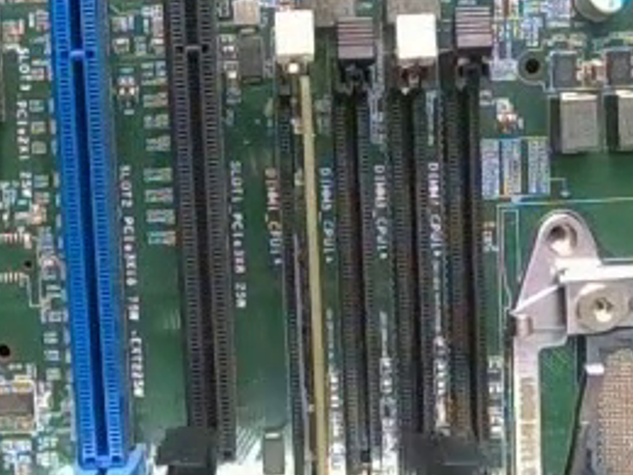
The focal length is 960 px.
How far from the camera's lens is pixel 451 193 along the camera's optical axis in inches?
7.14

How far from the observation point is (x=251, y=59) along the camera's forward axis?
0.577ft

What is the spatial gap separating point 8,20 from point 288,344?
8.1 centimetres

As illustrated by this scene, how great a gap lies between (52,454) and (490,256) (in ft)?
0.302

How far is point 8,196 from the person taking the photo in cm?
17.8

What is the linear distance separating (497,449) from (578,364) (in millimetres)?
22

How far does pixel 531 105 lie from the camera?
0.594 ft

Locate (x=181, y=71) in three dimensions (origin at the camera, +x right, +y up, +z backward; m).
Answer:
(-0.024, 0.030, -0.171)

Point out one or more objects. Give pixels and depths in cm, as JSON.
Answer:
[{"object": "ram", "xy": [310, 373], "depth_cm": 18.5}]

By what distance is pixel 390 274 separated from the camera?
7.22 inches

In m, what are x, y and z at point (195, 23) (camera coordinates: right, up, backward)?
(-0.022, 0.039, -0.169)

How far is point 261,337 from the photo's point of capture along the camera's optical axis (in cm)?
18.4

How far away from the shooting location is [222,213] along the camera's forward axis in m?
0.178

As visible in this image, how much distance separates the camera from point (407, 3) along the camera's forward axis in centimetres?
17.1

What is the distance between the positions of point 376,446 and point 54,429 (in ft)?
0.203
